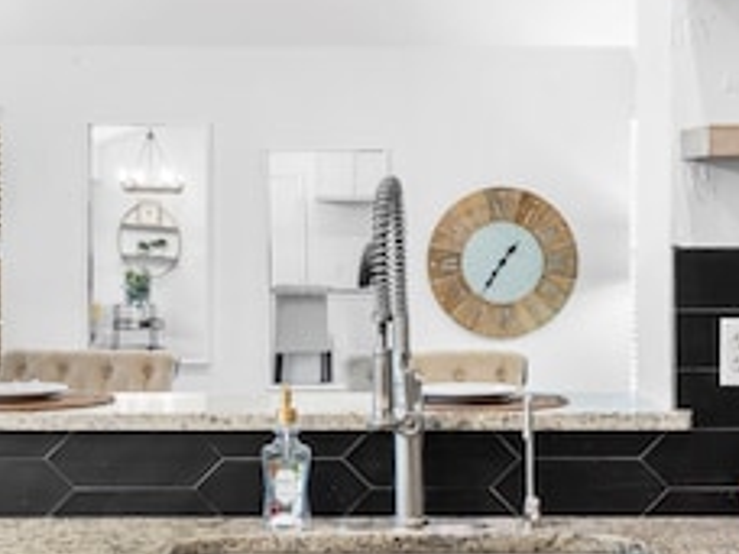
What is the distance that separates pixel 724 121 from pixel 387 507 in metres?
0.81

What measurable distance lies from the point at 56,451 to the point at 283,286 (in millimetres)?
4449

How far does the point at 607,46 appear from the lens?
686 centimetres

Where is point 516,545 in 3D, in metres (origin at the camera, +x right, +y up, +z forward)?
(0.22, -0.40, 2.22)

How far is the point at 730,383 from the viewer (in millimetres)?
2366

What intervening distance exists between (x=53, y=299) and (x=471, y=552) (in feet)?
16.2

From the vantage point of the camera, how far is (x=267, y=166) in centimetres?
684

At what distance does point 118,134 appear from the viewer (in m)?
6.86

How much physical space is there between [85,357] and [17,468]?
11.4ft

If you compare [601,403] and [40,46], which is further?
[40,46]

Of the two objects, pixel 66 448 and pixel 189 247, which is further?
pixel 189 247

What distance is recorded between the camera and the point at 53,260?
22.6 ft

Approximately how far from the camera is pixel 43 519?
93.7 inches

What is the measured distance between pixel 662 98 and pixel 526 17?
4.49 m

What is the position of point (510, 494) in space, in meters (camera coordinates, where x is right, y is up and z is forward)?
(0.22, -0.34, 2.37)

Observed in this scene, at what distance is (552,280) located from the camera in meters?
6.88

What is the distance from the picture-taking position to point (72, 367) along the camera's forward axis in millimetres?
5855

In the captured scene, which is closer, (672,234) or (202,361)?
(672,234)

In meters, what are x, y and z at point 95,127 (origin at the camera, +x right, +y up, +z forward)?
(-1.25, 0.68, 6.86)

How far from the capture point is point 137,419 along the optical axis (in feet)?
7.79

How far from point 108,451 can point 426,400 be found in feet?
1.69
